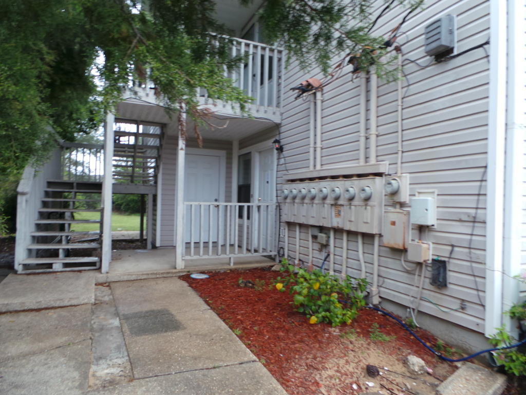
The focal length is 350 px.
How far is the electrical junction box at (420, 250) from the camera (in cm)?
340.3
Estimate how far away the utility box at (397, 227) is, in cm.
369.1
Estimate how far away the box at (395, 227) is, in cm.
369.1
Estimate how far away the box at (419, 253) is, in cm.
340.3
